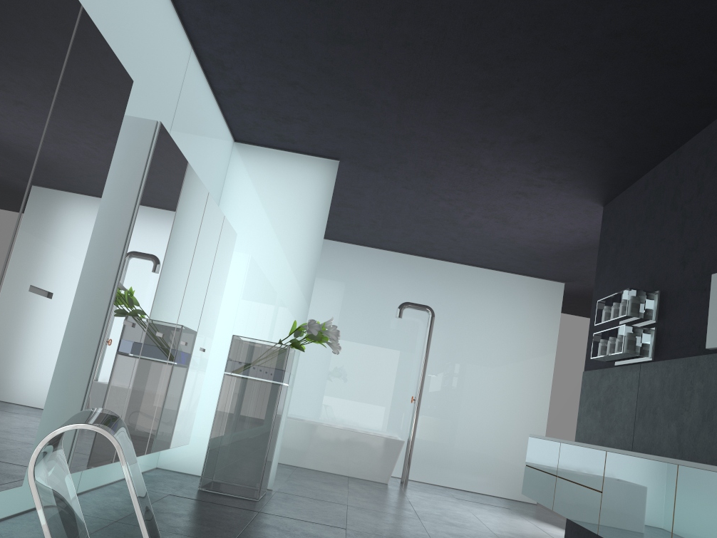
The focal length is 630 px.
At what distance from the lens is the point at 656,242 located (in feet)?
18.9

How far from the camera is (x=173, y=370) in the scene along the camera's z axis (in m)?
5.30

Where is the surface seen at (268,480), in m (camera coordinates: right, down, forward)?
(-0.92, 2.16, 6.41)

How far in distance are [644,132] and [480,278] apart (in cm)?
574

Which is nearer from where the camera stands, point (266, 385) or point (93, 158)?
point (93, 158)

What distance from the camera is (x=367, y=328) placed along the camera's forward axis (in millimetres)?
10873

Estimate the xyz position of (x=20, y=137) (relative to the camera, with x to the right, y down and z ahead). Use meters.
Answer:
(-1.38, -0.54, 2.59)

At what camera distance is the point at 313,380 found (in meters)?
10.7

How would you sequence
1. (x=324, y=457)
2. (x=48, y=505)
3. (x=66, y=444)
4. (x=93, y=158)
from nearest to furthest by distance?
(x=48, y=505)
(x=93, y=158)
(x=66, y=444)
(x=324, y=457)

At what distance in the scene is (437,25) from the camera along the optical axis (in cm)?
457

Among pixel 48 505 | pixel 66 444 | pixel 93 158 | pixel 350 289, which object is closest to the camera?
pixel 48 505

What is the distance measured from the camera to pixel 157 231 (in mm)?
4353

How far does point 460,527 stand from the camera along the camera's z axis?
6.59 m

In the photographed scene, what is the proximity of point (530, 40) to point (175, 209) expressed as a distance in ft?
9.29

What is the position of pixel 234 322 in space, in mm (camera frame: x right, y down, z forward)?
(-1386, 596, 7028)

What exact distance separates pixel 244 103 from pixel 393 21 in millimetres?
2304

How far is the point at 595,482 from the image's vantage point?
13.9 feet

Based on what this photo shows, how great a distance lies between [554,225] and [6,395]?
22.8ft

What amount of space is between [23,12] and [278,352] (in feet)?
13.6

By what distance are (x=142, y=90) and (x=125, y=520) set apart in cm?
305

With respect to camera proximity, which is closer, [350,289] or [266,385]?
[266,385]

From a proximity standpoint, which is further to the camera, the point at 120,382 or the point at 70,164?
the point at 120,382

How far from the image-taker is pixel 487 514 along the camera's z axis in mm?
8054
